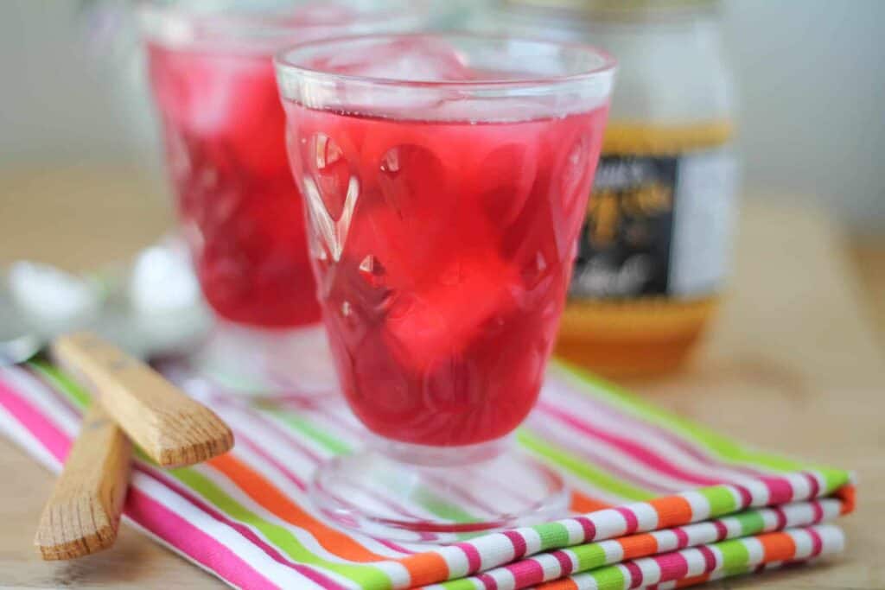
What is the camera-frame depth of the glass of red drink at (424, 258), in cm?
59.6
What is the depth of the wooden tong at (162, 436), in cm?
60.2
